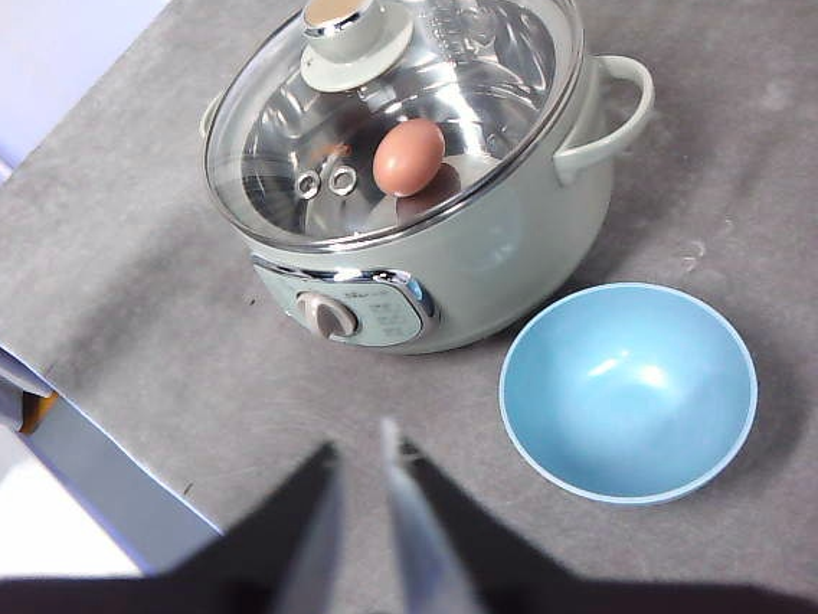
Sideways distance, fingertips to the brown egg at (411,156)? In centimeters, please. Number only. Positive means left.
-2.9

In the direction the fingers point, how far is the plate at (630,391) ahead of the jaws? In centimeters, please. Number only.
21.2

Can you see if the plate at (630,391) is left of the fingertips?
no

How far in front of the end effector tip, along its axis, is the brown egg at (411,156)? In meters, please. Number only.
0.321

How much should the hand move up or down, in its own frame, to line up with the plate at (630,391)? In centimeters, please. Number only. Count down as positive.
9.4

